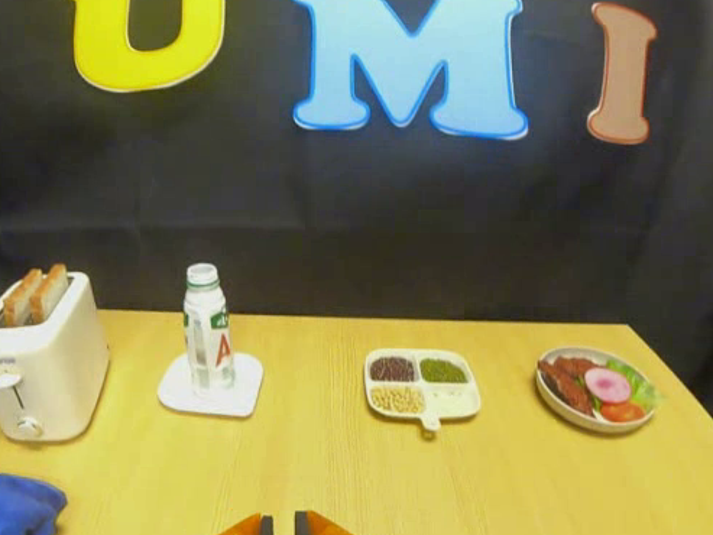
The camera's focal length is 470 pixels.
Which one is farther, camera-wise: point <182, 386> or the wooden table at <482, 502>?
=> Point <182, 386>
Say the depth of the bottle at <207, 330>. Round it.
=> 53 centimeters
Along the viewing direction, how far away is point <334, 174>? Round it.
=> 74 centimeters
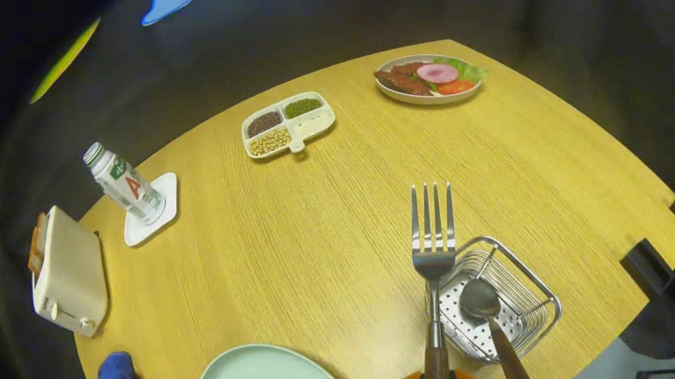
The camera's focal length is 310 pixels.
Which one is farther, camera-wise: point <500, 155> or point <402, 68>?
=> Point <402, 68>
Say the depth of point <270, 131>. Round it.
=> 53 centimeters
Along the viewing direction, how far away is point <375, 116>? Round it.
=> 52 centimeters
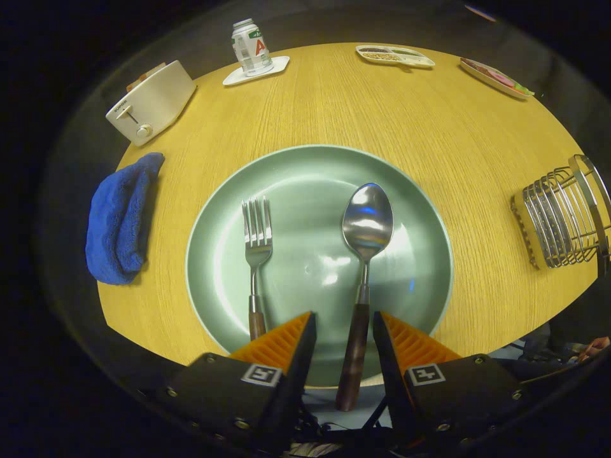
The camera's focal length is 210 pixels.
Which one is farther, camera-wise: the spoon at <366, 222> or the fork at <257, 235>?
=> The fork
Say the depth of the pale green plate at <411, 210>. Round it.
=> 13 centimeters
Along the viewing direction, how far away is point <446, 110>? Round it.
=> 19 centimeters
